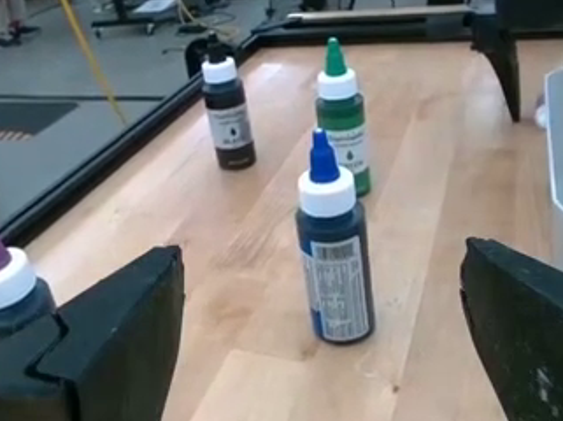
lateral correction for the blue bottle at (328, 214):
Right.
the purple-tipped bottle at (9, 292) from fingertips, gripper axes:
Left 12.4 centimeters; down 8.6 centimeters; forward 11.7 centimeters.
forward reach from fingertips to the blue bottle at (328, 214):
14.9 centimeters.
